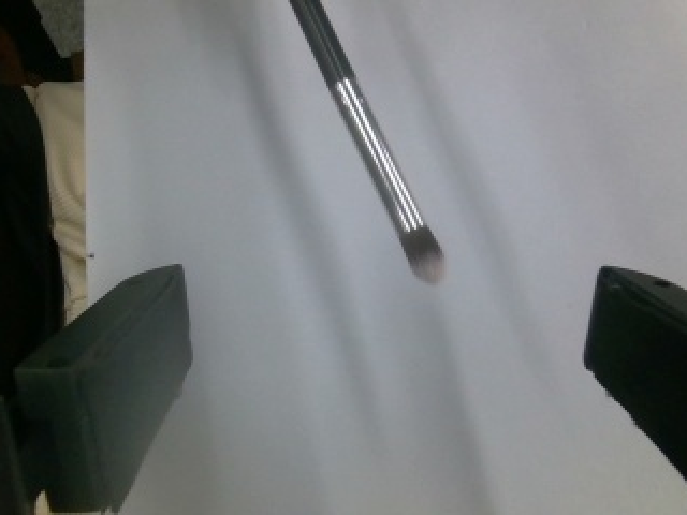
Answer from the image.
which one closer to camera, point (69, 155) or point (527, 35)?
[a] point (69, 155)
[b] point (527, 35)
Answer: b
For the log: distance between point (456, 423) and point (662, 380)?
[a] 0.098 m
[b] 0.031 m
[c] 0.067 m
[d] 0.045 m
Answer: a
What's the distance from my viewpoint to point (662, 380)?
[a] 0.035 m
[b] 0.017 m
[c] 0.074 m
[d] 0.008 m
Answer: c
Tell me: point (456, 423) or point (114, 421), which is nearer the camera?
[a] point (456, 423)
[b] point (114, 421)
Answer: b
